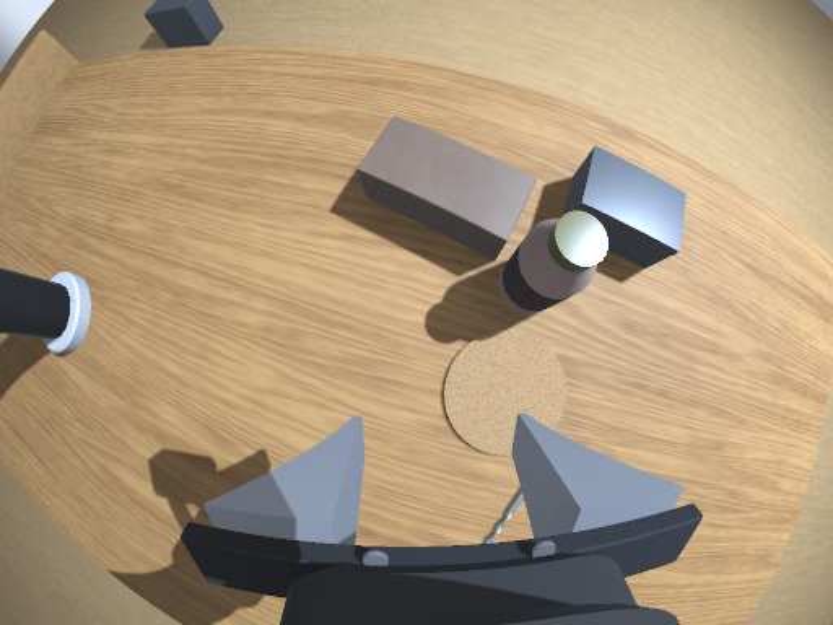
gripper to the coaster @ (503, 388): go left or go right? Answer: right
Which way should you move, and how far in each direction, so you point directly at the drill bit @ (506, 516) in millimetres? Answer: 63 millimetres to the right; 149 millimetres down
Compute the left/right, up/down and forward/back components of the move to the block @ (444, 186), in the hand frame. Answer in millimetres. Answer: 14 millimetres to the right; 85 millimetres up; 154 millimetres forward
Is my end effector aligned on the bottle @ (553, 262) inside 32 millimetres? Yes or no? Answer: no
